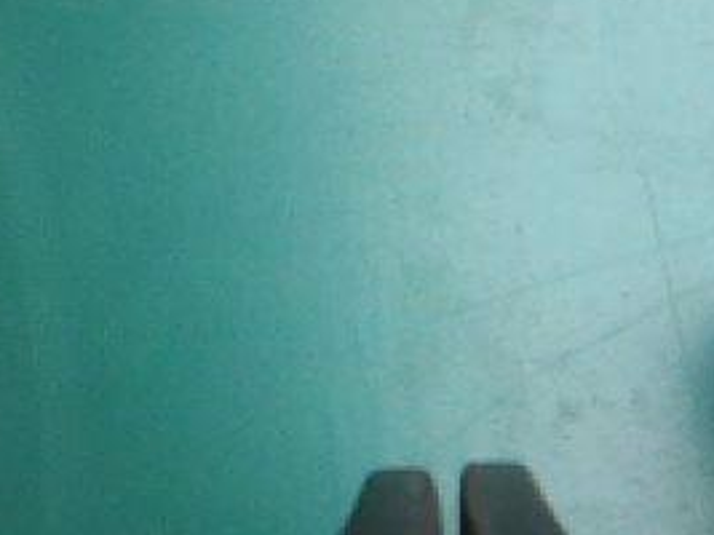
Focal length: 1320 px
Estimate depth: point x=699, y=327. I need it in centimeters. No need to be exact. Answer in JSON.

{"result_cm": 32}

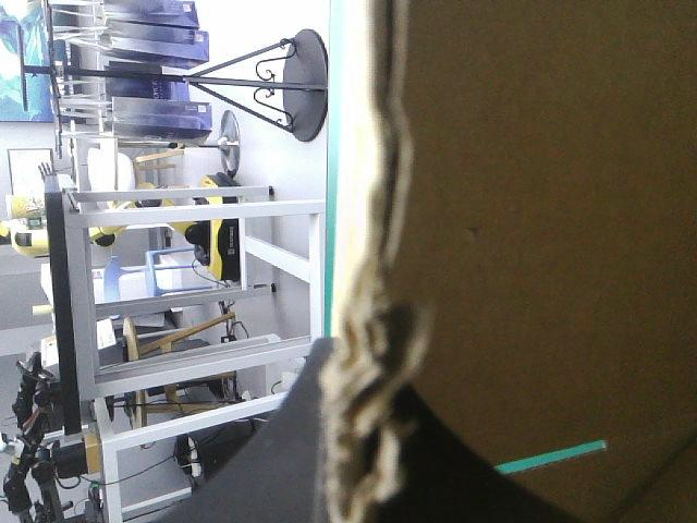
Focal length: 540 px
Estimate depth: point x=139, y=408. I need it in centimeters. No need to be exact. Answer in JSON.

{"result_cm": 317}

